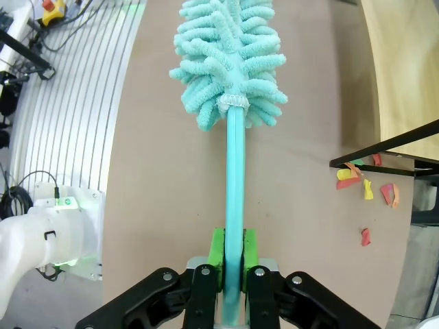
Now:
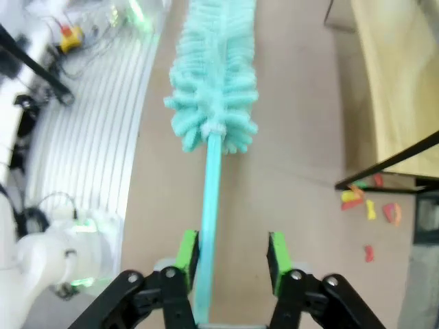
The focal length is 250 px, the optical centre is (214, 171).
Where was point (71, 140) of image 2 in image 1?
[52, 116]
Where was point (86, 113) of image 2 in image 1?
[67, 87]
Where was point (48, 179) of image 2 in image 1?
[30, 157]
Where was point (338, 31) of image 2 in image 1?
[337, 1]
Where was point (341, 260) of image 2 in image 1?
[336, 242]
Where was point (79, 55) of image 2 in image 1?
[62, 29]
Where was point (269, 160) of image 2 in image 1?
[259, 133]
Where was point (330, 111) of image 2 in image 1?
[326, 83]
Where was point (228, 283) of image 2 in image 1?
hidden
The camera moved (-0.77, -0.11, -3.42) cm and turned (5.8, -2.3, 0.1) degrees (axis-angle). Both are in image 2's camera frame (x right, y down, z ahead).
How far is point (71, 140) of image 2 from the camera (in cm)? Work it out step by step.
Same point in image 1: (52, 116)
Lens distortion: too large to triangulate
Depth: about 64.8 cm
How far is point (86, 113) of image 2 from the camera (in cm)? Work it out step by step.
Same point in image 1: (67, 87)
Lens distortion: too large to triangulate
Depth: about 65.9 cm
